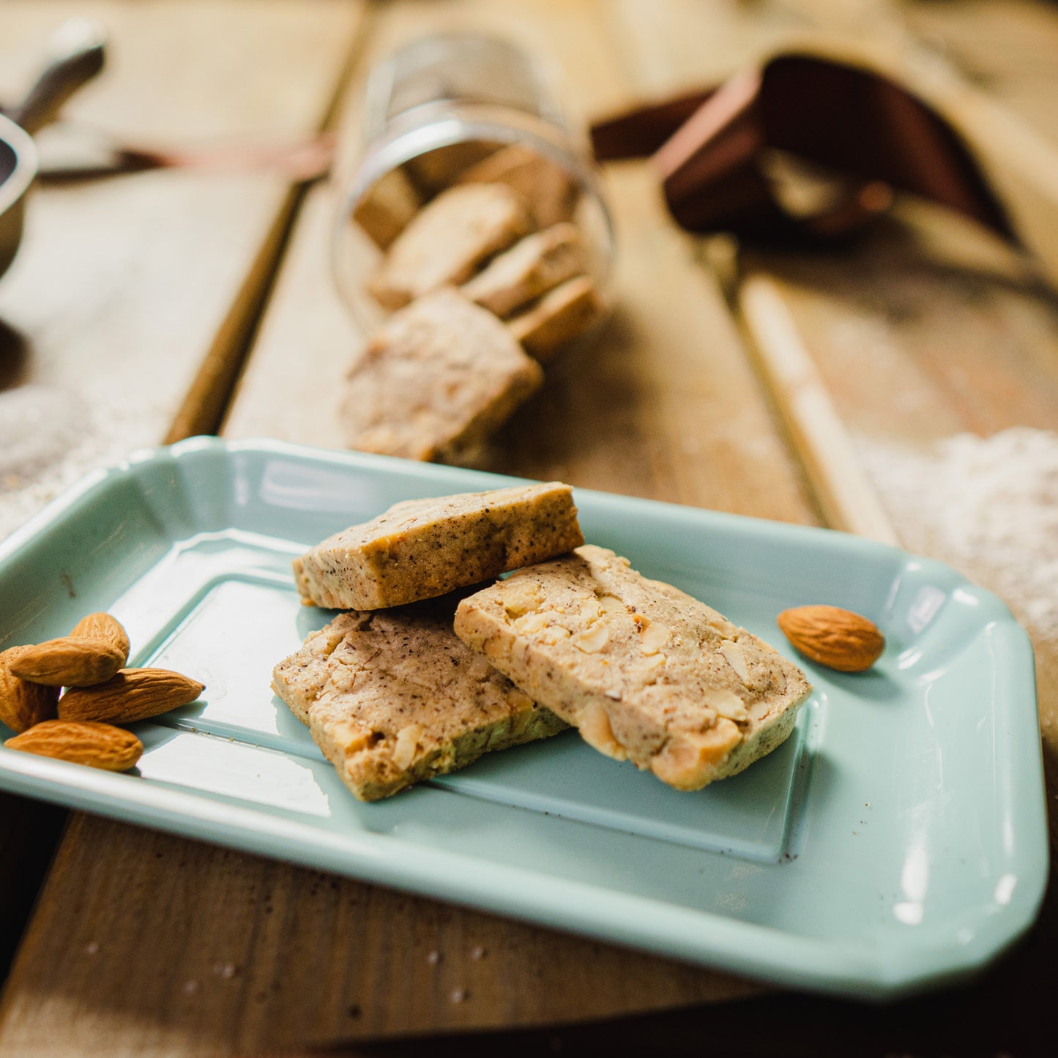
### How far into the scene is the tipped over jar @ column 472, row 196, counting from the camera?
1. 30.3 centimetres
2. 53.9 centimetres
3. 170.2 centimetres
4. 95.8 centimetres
1

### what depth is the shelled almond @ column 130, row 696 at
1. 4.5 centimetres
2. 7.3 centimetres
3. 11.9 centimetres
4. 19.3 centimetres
4

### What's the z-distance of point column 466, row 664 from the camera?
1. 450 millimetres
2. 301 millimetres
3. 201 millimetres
3

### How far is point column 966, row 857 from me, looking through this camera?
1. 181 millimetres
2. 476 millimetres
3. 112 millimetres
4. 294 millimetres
1

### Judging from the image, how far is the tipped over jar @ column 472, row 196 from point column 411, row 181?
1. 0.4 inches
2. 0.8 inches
2

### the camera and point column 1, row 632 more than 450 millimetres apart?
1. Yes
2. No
2

